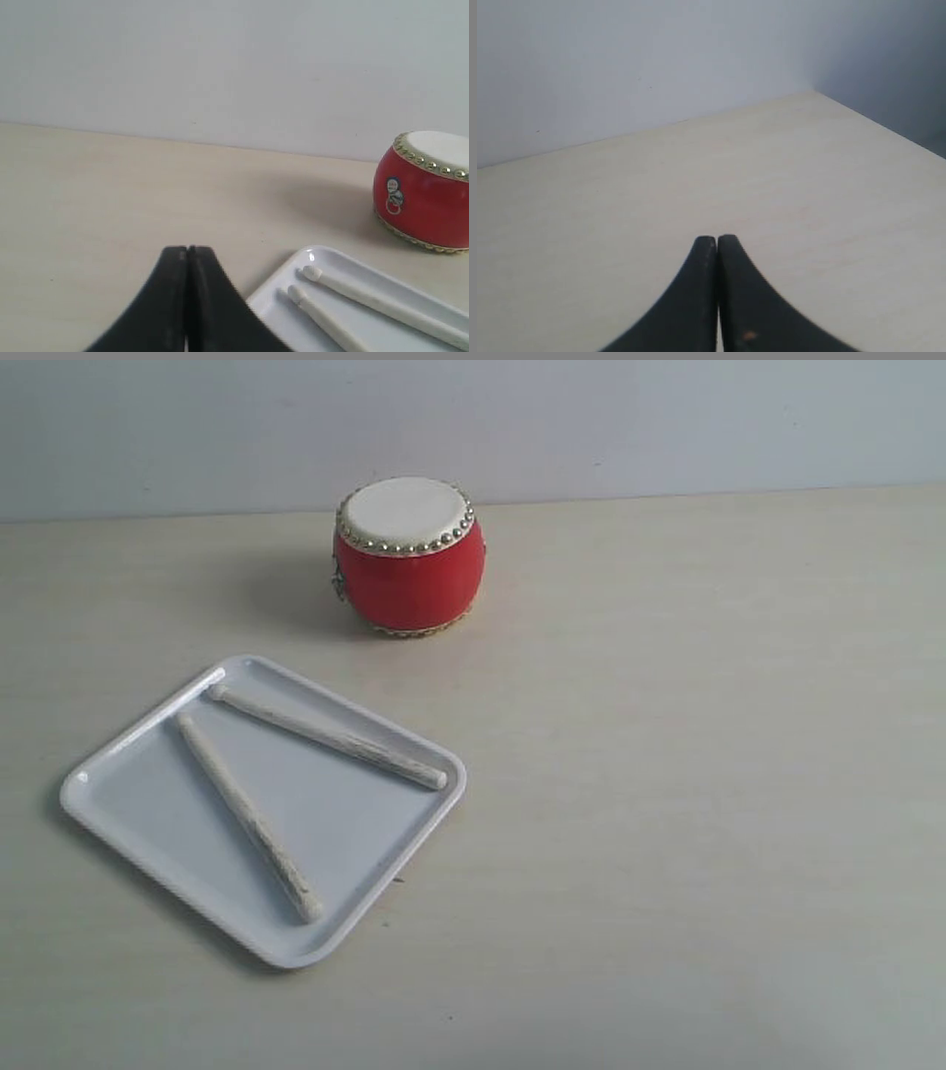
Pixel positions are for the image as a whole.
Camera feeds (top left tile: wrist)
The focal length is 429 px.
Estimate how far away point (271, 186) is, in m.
0.593
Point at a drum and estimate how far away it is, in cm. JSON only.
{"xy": [425, 191], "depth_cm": 46.1}
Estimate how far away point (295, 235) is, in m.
0.496
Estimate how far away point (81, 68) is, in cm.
66.0
